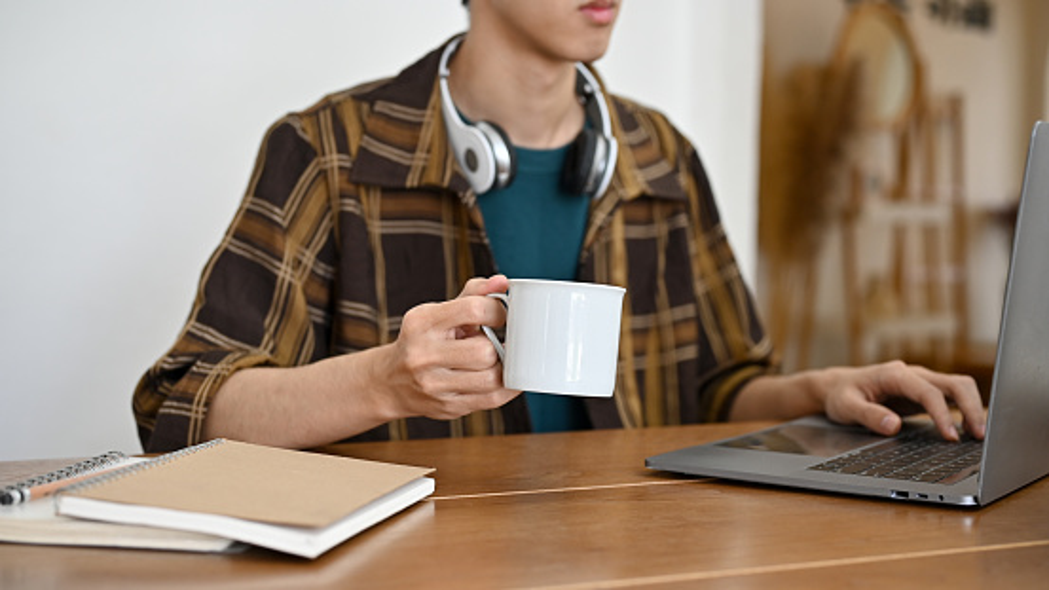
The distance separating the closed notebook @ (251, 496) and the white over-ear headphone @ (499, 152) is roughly 552 millimetres.
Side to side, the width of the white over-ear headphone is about 158 millimetres.
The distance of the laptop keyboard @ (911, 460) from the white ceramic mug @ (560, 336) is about 305 millimetres.
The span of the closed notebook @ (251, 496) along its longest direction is 218 millimetres.
